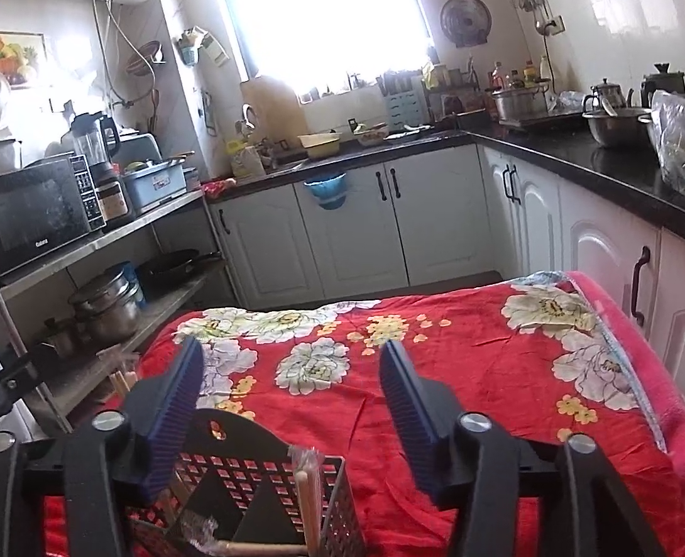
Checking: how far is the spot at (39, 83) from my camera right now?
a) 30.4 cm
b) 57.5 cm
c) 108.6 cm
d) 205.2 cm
c
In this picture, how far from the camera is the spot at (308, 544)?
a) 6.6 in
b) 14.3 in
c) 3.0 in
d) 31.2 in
a
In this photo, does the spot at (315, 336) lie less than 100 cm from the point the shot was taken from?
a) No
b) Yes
b
